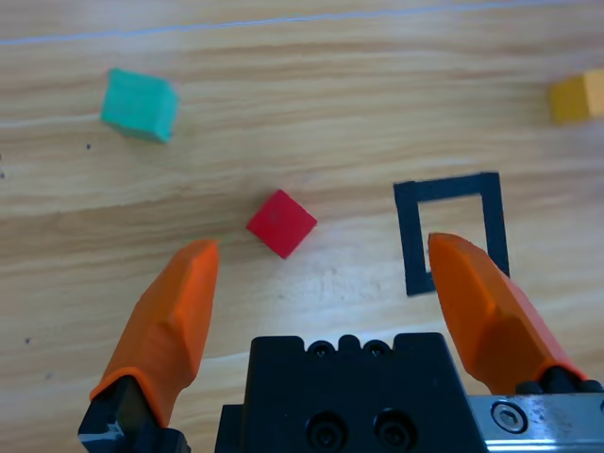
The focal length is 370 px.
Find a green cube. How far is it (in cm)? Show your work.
Location: (139, 104)
Opposite edges: (105, 98), (176, 113)
Size in pixels = sqrt((176 - 105)^2 + (113 - 98)^2) = 73 px
Actual size ≈ 5.5 cm
Depth = focal length * actual size / size in pixels = 370 * 5.5 / 73 = 27.9 cm
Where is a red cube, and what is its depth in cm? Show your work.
Location: (280, 222)
Opposite edges: (262, 206), (302, 241)
Size in pixels = sqrt((302 - 262)^2 + (241 - 206)^2) = 53 px
Actual size ≈ 4.0 cm
Depth = focal length * actual size / size in pixels = 370 * 4.0 / 53 = 27.9 cm
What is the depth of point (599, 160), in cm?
35.5
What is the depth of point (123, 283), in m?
0.312
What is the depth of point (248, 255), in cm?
32.3
